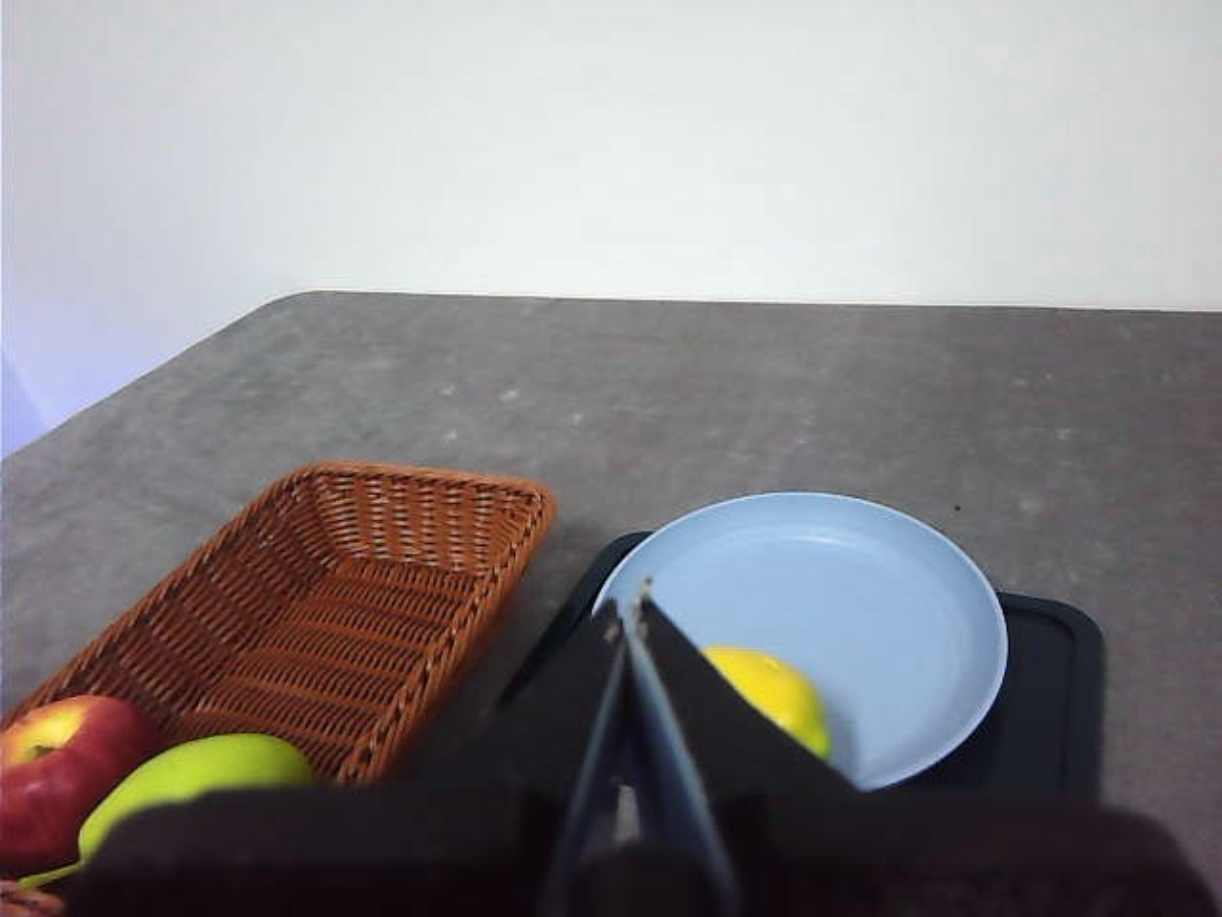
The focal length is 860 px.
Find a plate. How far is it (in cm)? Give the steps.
Pixel: (833, 583)
Endpoints: (688, 515), (982, 717)
Span in the image = √((982 - 688)² + (717 - 515)²) = 357 px
True span ≈ 18.5 cm
Distance = focal length · true span / span in the image = 860 · 18.5 / 357 = 44.6 cm
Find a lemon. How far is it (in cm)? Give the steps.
Pixel: (774, 686)
Endpoints: (722, 645), (827, 730)
Span in the image = √((827 - 722)² + (730 - 645)²) = 135 px
True span ≈ 5.4 cm
Distance = focal length · true span / span in the image = 860 · 5.4 / 135 = 34.4 cm
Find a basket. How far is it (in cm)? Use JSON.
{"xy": [319, 625], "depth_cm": 49.6}
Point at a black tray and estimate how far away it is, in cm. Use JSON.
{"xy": [1037, 740], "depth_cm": 36.9}
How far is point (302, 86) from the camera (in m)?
0.853
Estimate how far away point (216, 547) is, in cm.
48.1
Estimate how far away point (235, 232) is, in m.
0.996
